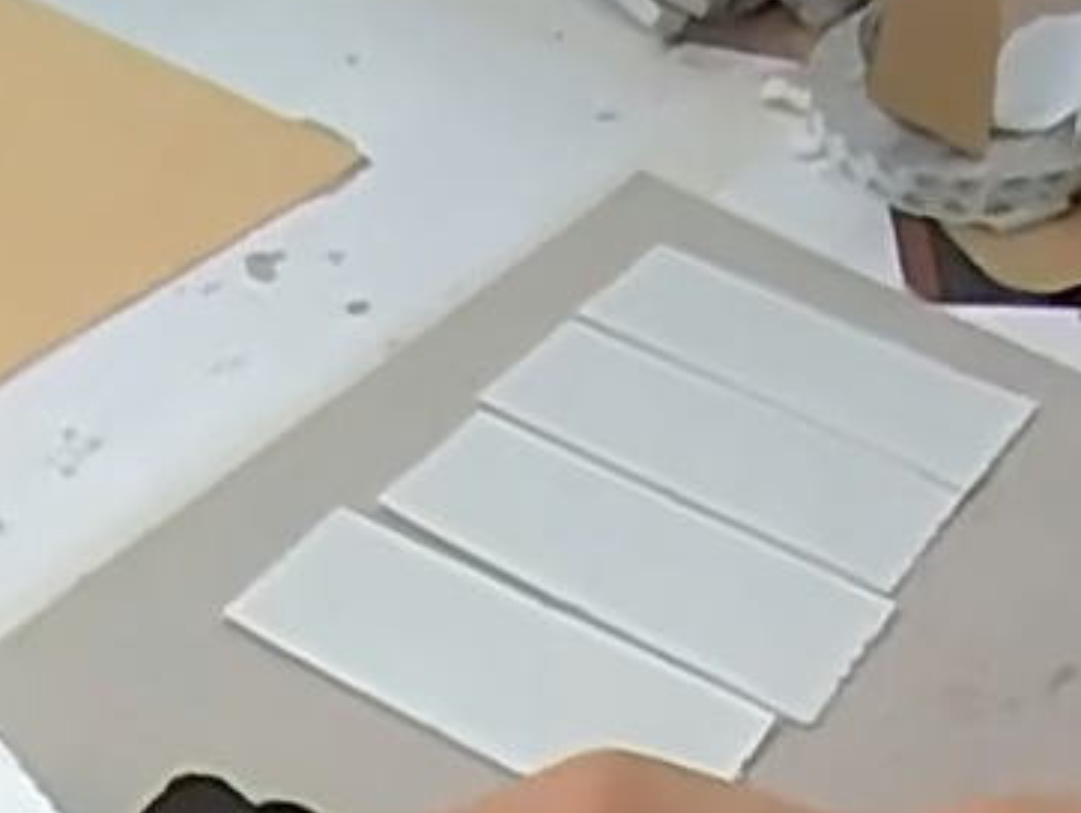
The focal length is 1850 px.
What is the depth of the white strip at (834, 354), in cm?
60.7
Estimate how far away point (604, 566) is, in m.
0.532
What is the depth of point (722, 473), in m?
0.570
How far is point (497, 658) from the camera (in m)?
0.496
